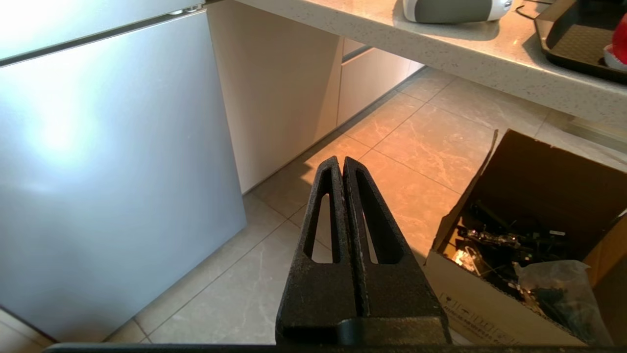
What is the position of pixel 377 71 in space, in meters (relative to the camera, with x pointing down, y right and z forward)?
(-0.528, 0.319, 1.577)

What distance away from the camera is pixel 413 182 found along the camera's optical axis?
140.2cm

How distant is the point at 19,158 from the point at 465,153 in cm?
161.3

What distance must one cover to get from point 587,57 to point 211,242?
3.430 feet

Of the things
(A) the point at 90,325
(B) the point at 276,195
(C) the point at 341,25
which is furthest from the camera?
(B) the point at 276,195

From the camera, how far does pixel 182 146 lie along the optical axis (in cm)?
79.8

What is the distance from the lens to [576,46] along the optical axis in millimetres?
430

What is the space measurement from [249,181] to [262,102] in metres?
0.312

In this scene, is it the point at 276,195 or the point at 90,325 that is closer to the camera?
the point at 90,325

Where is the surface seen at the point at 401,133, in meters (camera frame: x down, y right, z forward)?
(-0.229, 0.461, 1.658)

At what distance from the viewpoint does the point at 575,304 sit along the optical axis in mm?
694

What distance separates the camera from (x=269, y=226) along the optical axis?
3.997ft

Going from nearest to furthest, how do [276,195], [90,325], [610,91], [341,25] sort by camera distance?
[610,91]
[341,25]
[90,325]
[276,195]

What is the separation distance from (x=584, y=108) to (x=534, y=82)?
0.211 feet

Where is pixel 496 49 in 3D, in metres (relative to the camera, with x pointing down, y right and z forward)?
(-0.171, 0.247, 0.421)

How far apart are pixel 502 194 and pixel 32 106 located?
129.3 cm

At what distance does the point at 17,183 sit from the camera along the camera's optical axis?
559 millimetres

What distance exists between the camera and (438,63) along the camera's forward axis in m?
0.464

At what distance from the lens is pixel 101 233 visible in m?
0.732

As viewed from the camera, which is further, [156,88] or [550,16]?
[156,88]

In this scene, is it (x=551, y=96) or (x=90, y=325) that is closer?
(x=551, y=96)

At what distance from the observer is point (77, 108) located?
57.6cm

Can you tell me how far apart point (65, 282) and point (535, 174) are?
1.336 meters
